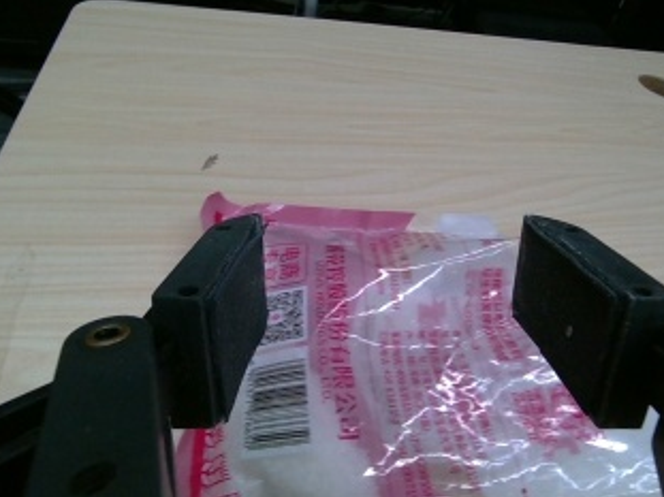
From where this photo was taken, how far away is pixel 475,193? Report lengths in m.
Its depth is about 0.295m.
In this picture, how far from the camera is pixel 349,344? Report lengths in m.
About 0.169m.
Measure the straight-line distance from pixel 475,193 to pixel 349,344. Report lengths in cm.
16.9cm
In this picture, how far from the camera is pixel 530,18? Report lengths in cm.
110.9cm.
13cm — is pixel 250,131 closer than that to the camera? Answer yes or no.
no
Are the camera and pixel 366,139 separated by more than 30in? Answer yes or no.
no
